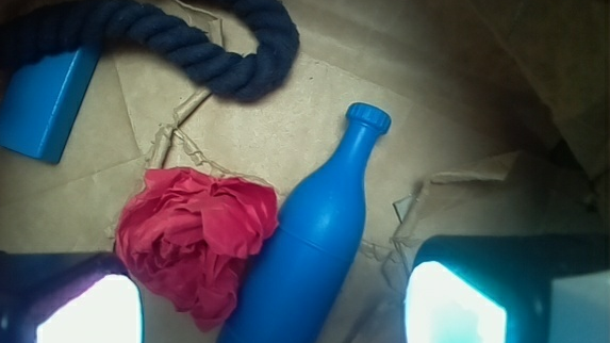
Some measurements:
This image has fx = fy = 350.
When a scanner sweeps this picture from top to bottom, does it reach the blue block located at (x=46, y=91) later than the blue bottle located at (x=290, y=290)? -> no
Two claims: the blue bottle located at (x=290, y=290) is to the left of the blue block located at (x=46, y=91), or the blue bottle located at (x=290, y=290) is to the right of the blue block located at (x=46, y=91), from the camera's view. Which direction appears in the false claim: left or right? -> left
If the blue block located at (x=46, y=91) were pushed directly toward the centre of the photo, which way would it move in the image, left or right? -> right
